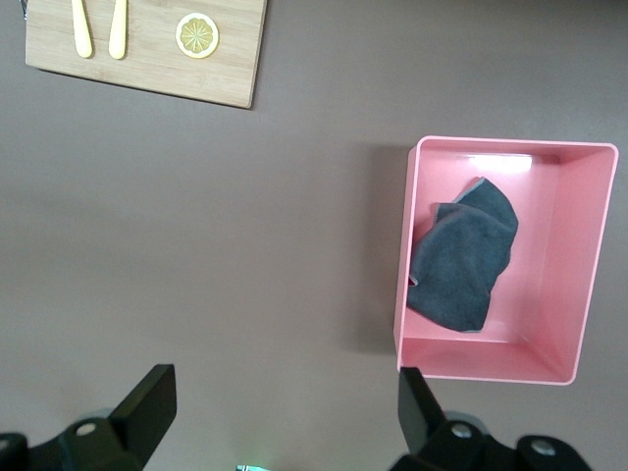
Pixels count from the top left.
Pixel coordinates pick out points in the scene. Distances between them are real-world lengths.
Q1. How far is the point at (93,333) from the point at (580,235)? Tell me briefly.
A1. It's about 76.7 centimeters.

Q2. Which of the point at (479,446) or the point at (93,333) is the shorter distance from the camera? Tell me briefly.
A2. Pretty sure it's the point at (479,446).

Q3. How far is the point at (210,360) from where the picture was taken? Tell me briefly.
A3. Around 64.1 centimeters.

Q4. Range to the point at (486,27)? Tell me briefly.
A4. 52.4 centimeters or so.

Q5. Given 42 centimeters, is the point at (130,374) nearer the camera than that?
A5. no

